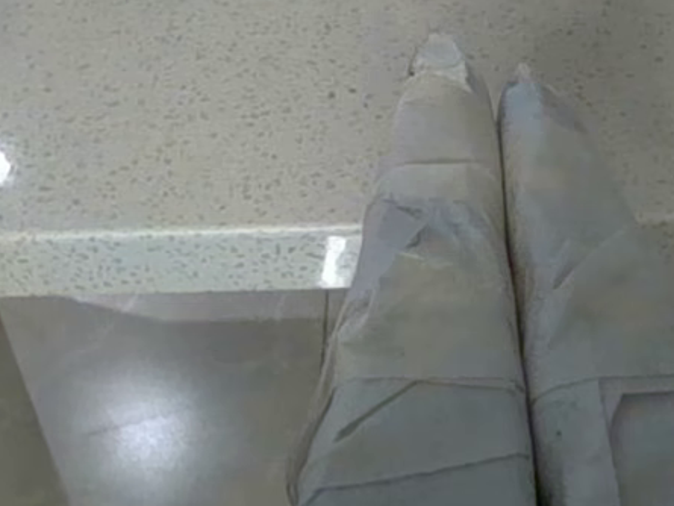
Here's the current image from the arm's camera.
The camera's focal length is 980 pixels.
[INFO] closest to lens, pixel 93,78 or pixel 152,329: pixel 93,78
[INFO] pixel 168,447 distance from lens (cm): 126.5
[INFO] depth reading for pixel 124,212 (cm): 37.2
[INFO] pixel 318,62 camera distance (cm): 40.9
